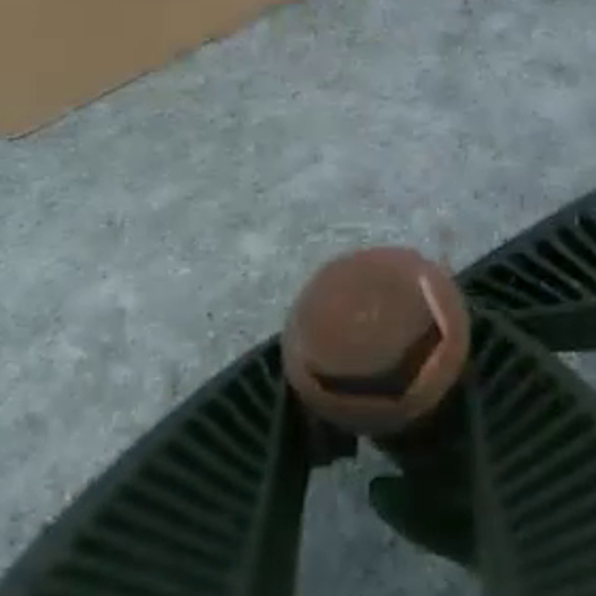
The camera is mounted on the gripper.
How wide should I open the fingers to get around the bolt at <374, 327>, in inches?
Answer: 0.9 in
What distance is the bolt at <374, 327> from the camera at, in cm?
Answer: 11.5 cm
